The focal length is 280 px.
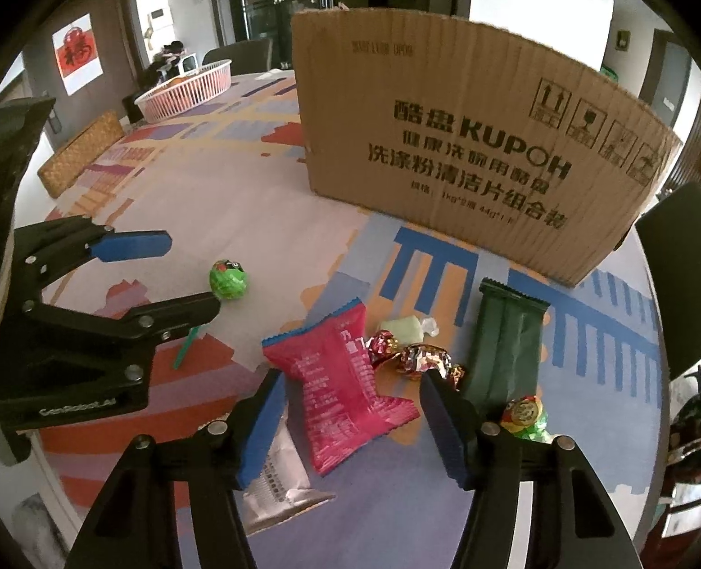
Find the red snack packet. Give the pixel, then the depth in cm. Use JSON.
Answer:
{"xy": [345, 390], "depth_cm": 10.8}

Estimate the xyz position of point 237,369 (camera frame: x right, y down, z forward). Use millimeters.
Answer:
(-64, 48, 144)

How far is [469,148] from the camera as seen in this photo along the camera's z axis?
0.13 metres

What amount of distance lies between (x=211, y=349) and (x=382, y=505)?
5.13 inches

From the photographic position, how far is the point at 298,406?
0.432ft

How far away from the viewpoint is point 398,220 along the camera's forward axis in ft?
0.67

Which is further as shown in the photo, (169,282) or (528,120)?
(169,282)

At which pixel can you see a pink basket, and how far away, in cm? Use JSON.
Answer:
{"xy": [187, 91], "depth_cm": 40.1}

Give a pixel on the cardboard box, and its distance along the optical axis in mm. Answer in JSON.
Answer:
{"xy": [476, 156], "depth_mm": 132}

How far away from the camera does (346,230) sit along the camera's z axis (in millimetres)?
199

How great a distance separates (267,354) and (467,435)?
0.330ft

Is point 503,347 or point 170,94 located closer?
point 503,347

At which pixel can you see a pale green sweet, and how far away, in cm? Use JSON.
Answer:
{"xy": [401, 328], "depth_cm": 14.5}

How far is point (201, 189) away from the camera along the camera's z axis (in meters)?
0.24

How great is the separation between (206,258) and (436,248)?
17.0cm

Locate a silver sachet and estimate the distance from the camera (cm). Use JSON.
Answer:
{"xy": [278, 480], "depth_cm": 9.0}

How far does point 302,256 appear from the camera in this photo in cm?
18.7

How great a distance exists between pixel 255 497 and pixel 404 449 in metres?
0.07

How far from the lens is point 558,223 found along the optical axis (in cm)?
13.3

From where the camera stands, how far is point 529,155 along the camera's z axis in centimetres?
11.3

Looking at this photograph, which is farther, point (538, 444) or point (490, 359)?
point (490, 359)

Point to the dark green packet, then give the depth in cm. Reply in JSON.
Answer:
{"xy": [507, 345], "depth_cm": 13.5}

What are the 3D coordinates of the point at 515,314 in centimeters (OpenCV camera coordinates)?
(9.8, 1.7, 14.4)
